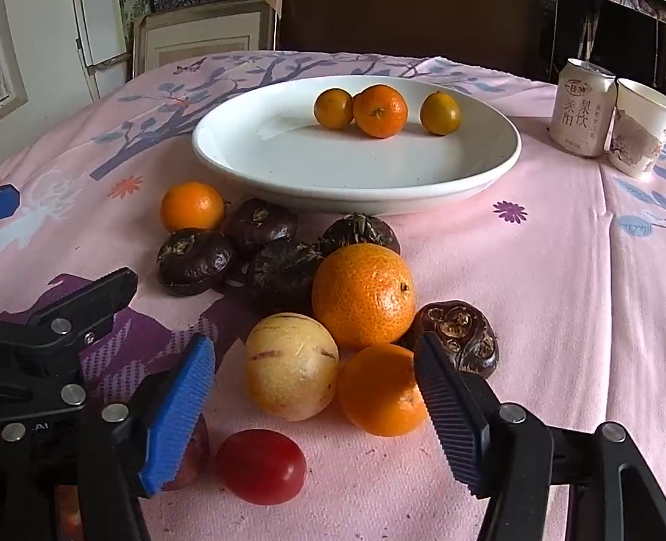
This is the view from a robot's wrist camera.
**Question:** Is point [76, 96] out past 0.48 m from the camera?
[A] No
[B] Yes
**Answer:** [B]

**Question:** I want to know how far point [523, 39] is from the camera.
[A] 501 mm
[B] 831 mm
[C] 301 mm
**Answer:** [B]

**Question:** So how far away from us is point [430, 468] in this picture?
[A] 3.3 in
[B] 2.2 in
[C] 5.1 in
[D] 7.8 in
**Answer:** [C]

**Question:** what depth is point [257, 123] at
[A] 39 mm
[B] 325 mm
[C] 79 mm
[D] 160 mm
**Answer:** [B]

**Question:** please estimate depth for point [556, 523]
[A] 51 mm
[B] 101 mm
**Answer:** [B]

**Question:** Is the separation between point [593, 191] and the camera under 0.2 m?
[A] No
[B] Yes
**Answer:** [A]

